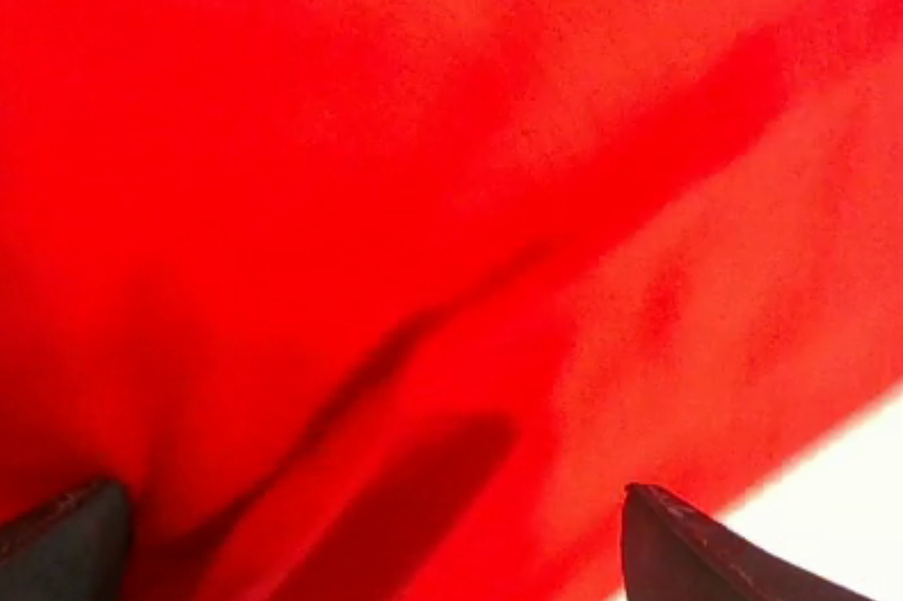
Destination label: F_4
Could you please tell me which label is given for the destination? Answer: The destination label is F_4.
please estimate depth for the cloth seen at (440, 302) Answer: 150 millimeters
Sideways distance, fingertips to the cloth seen at (440, 302)? Answer: Right: 12 millimeters
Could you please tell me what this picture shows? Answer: It shows a close-up of bright red, fabric-like material with soft folds, with two dark gripper fingertips at the lower edge.
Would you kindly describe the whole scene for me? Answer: A bright red, fabric-like surface fills most of the view, with darker folds and shadows running diagonally across it. Two dark gripper fingers reach in from the bottom, one at the left corner and one towards the right. A bright white area is visible in the lower right corner.
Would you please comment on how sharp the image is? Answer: The image is rather blurry, with the red surface looking soft and out of focus.
